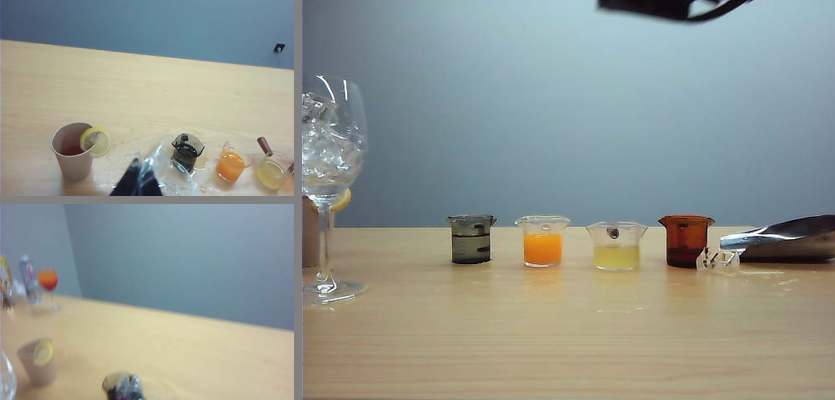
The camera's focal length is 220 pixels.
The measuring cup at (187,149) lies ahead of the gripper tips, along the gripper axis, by 27 centimeters.
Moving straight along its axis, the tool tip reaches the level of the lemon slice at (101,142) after 22 centimeters.
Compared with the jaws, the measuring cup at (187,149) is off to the right.
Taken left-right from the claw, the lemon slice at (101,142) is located 10 centimeters to the left.
